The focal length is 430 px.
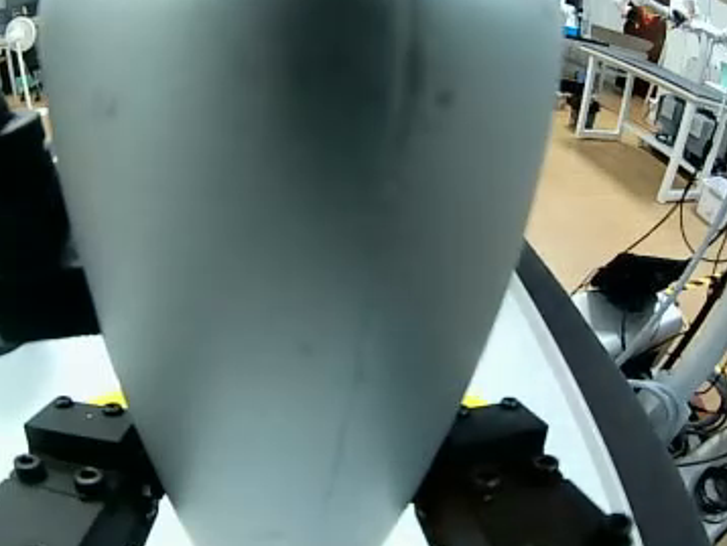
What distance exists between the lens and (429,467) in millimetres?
83

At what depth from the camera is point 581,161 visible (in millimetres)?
2725

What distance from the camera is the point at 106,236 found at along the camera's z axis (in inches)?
1.71

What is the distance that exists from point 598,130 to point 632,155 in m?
0.369

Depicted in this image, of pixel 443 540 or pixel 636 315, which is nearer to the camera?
pixel 443 540

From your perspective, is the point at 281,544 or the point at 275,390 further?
the point at 281,544

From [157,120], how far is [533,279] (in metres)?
0.407

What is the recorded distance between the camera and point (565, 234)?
6.345ft

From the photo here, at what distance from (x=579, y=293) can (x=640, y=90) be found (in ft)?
14.535

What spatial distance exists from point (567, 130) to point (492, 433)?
12.456 feet

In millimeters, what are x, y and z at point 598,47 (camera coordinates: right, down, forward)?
(2100, -1793, 2911)

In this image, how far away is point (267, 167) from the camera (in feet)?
0.122

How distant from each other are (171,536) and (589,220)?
232.3 centimetres

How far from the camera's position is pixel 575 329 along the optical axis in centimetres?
34.3

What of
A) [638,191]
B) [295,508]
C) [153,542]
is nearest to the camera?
[295,508]

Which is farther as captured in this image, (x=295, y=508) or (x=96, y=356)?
(x=96, y=356)

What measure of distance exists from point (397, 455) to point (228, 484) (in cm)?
2.8

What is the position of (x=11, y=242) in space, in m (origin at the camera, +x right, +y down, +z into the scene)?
(-0.056, -0.003, 0.053)

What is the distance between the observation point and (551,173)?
8.143ft

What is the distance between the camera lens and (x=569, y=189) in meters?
2.319

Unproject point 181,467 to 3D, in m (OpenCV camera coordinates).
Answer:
(-0.030, 0.036, 0.066)

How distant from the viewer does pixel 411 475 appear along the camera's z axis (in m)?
0.076

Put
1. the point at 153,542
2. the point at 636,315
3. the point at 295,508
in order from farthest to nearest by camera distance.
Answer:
the point at 636,315, the point at 153,542, the point at 295,508
